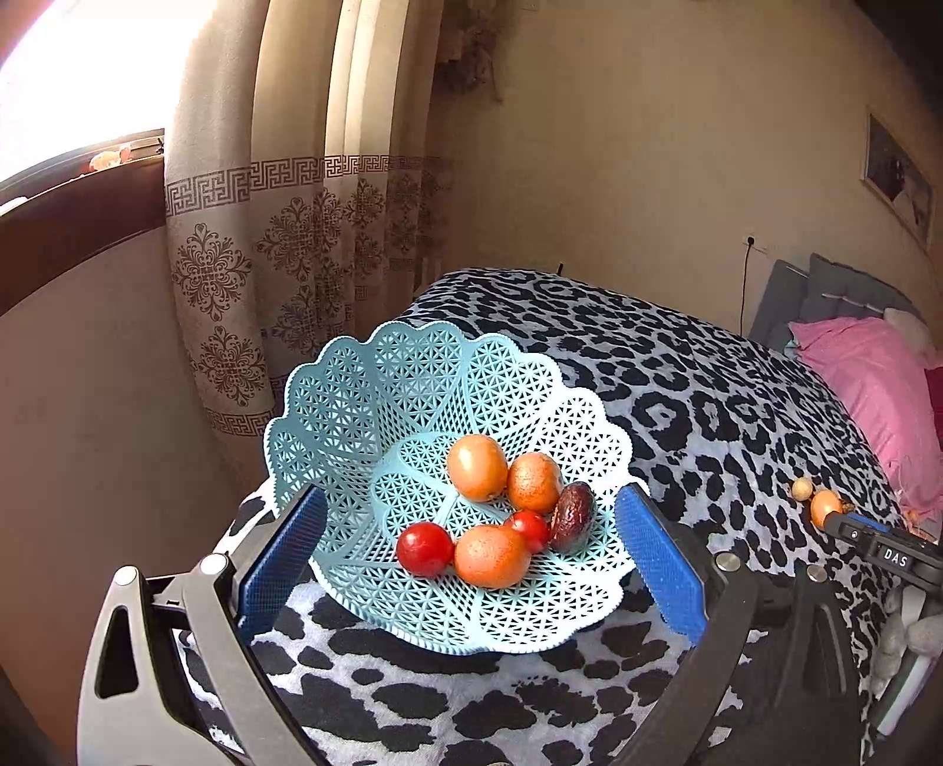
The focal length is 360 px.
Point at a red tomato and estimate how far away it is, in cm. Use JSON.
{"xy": [424, 546], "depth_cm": 16.7}
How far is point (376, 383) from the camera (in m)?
0.240
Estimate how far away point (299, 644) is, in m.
0.124
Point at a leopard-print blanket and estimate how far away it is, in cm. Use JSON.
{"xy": [725, 418], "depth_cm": 32.6}
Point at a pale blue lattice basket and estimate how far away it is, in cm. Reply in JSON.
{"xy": [375, 416], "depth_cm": 23.7}
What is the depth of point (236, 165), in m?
0.340
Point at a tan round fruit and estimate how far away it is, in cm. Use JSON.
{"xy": [476, 464], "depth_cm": 20.7}
